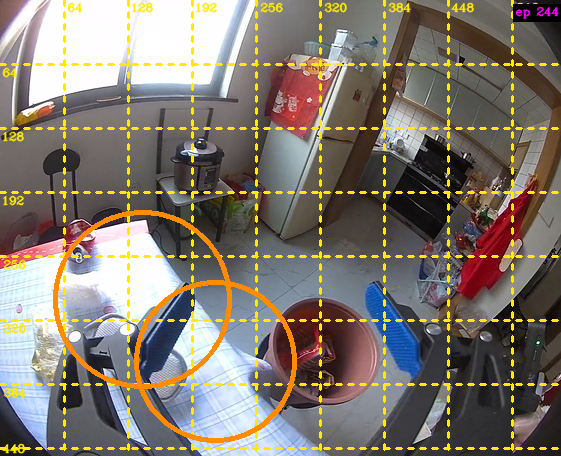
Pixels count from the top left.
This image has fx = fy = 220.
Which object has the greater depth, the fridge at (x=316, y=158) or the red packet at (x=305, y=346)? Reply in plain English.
Comparing the red packet at (x=305, y=346) and the fridge at (x=316, y=158), the more distant object is the fridge.

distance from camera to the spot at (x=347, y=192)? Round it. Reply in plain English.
The camera depth at the spot at (x=347, y=192) is 2.00 m.

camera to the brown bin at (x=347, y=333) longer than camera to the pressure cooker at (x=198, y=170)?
nope

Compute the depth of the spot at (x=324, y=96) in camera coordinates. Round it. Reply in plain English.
The spot at (x=324, y=96) lies at roughly 1.12 m from the camera.

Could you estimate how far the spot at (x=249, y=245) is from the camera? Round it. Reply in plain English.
The distance from the camera to the spot at (x=249, y=245) is 1.59 m.

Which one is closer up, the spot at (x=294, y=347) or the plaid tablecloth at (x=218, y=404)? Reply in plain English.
Weighing the spot at (x=294, y=347) against the plaid tablecloth at (x=218, y=404) for camera distance, the nearer is the plaid tablecloth at (x=218, y=404).

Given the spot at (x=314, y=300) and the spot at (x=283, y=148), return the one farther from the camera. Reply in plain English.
Between the spot at (x=314, y=300) and the spot at (x=283, y=148), the object deeper in the scene is the spot at (x=283, y=148).

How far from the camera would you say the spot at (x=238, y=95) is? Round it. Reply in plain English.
The spot at (x=238, y=95) appears at a camera distance of 1.30 m.

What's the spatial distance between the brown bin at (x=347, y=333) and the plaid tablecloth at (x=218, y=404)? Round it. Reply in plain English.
The actual distance between the brown bin at (x=347, y=333) and the plaid tablecloth at (x=218, y=404) is close to 0.38 m.

